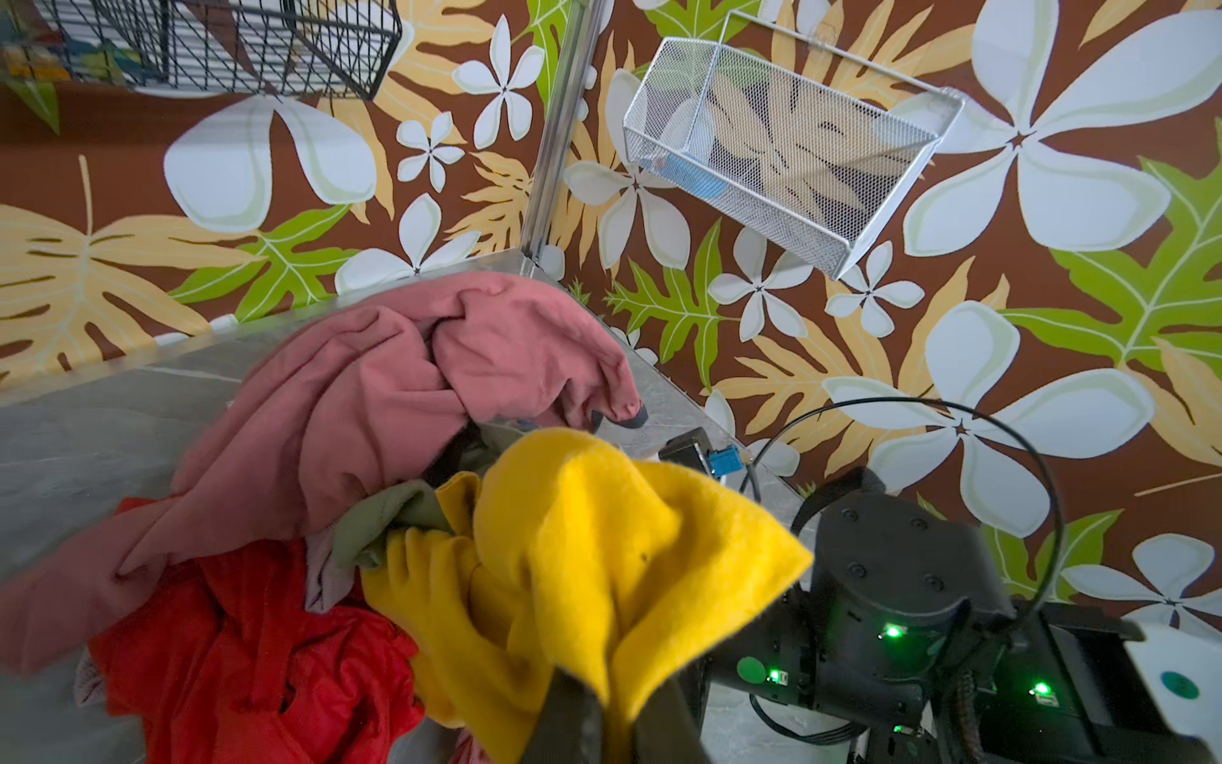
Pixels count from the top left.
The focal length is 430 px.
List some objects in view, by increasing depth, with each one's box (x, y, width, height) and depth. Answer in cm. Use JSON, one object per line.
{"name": "red cloth", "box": [89, 541, 334, 223], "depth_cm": 24.6}
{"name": "white mesh basket", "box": [624, 38, 339, 240], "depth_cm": 48.4}

